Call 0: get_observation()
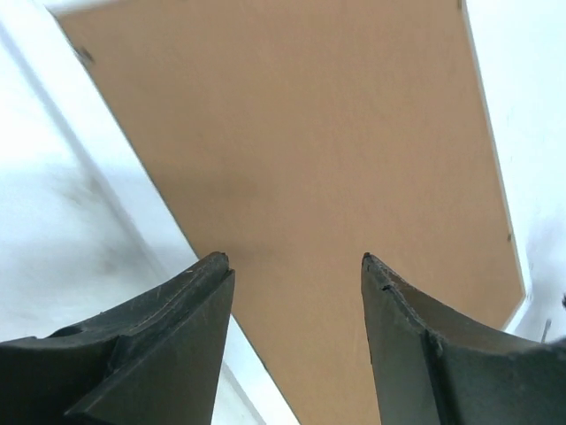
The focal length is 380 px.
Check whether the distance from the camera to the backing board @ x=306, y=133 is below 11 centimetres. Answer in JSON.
{"result": false}

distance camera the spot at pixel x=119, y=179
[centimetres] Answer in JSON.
{"result_cm": 20}

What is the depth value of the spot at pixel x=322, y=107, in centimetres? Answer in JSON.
{"result_cm": 25}

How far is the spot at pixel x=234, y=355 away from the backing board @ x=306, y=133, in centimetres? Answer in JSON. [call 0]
{"result_cm": 15}

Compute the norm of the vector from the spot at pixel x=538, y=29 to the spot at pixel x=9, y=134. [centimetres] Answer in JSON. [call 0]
{"result_cm": 56}

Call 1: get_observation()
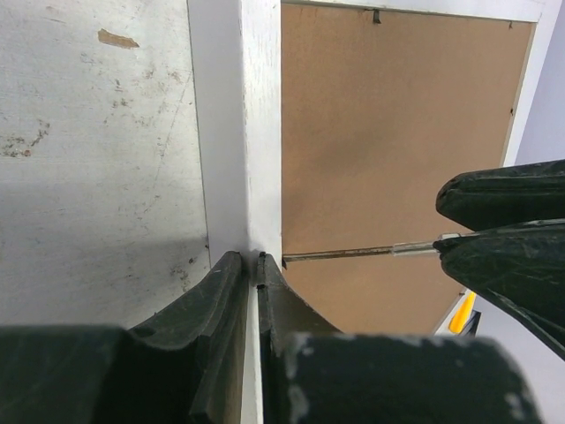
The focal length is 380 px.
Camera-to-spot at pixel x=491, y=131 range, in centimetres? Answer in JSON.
{"result_cm": 39}

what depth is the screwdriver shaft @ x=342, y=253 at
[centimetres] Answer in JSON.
{"result_cm": 22}

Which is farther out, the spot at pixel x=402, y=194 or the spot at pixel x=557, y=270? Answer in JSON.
{"result": "spot at pixel x=402, y=194"}

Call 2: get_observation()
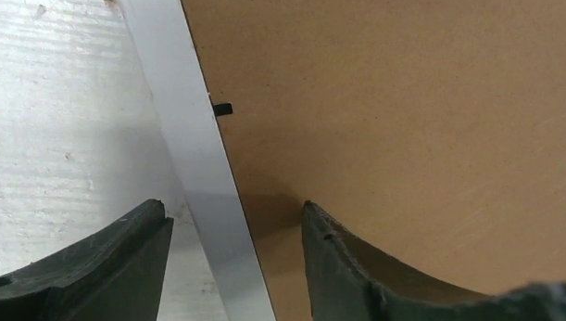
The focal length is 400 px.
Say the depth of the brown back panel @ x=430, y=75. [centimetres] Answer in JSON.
{"result_cm": 16}

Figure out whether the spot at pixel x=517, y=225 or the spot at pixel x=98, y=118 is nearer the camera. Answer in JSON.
{"result": "spot at pixel x=98, y=118"}

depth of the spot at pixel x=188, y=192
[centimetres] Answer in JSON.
{"result_cm": 16}

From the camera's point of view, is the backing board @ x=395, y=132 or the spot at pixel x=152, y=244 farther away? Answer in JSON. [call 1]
{"result": "backing board @ x=395, y=132"}

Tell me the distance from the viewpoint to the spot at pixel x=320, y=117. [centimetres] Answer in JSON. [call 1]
{"result_cm": 17}

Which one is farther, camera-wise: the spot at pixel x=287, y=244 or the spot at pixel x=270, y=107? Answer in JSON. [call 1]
{"result": "spot at pixel x=287, y=244"}

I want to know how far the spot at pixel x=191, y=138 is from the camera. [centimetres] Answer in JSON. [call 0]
{"result_cm": 21}

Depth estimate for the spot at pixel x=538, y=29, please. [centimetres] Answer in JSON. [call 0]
{"result_cm": 46}

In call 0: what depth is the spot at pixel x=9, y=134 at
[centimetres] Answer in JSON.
{"result_cm": 18}

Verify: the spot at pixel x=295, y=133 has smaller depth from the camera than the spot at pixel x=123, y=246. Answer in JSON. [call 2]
{"result": false}

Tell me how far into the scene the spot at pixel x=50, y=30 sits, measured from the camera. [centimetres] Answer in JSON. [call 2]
{"result_cm": 13}

